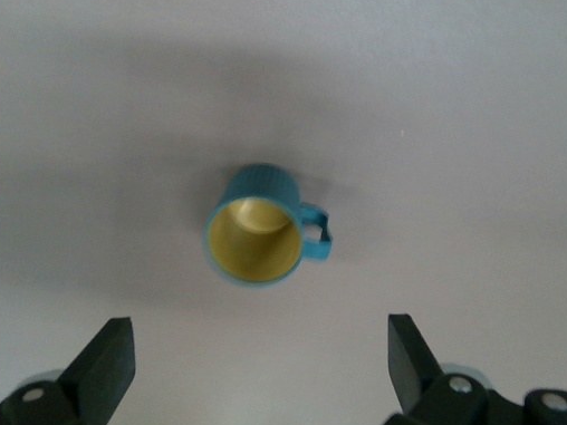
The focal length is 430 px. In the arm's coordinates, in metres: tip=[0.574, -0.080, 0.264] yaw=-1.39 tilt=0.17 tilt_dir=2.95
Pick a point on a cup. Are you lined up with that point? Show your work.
Cup: pixel (256, 227)
Spot straight below the gripper: (292, 151)
Error right in the image ≈ -0.038 m
Error up in the image ≈ -0.079 m
Image right, in the arm's axes = (cos(yaw), sin(yaw)) = (cos(-1.39), sin(-1.39)) = (0.180, -0.984)
Image up, in the arm's axes = (-sin(yaw), cos(yaw)) = (0.984, 0.180)
Move = error right × image right + error up × image up = -0.038 × (0.180, -0.984) + (-0.079) × (0.984, 0.180) = (-0.085, 0.023) m
Target = tip + move = (0.574, -0.080) + (-0.085, 0.023) = (0.489, -0.057) m
Distance to move = √((-0.085)² + 0.023²) = 0.088 m
Lined up (within 0.02 m)? 0.088 ≥ 0.02, so no
